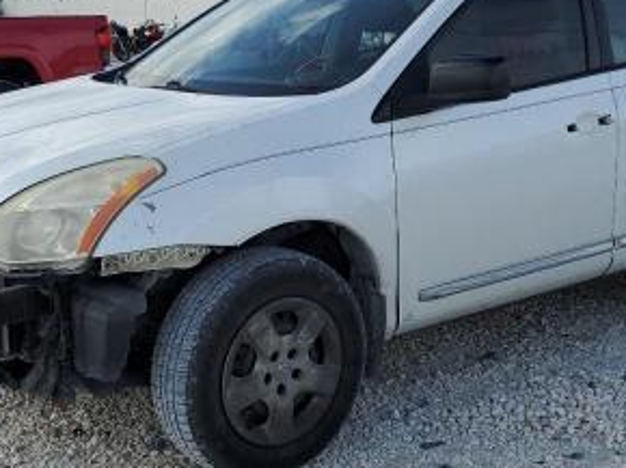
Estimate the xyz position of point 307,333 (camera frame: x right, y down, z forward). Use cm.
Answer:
(-2, 30, 345)

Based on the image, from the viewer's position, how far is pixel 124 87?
436cm

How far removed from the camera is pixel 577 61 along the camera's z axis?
14.1 feet

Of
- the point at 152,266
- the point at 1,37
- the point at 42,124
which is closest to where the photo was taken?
the point at 152,266

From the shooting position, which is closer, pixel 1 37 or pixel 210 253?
pixel 210 253

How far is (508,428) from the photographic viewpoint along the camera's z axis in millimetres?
3928

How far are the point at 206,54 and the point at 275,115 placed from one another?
3.35 feet

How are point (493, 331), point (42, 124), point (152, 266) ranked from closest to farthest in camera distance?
point (152, 266) < point (42, 124) < point (493, 331)

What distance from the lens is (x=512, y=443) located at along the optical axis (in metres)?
3.81

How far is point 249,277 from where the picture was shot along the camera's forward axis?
327 centimetres

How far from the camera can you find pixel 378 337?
146 inches

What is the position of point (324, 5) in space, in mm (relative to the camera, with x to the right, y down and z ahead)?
(45, -871, 4271)

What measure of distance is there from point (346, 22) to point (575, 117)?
920mm

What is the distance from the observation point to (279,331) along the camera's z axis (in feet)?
11.2

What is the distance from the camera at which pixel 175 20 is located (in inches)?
1339

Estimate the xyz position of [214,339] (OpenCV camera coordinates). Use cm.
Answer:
(-28, 30, 322)

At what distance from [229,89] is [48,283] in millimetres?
1079

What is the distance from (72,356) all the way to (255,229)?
654 mm

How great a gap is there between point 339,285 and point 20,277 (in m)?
0.95

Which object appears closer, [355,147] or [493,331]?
[355,147]

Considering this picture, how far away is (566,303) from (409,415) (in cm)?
158

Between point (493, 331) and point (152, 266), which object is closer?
point (152, 266)

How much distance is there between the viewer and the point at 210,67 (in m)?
4.24
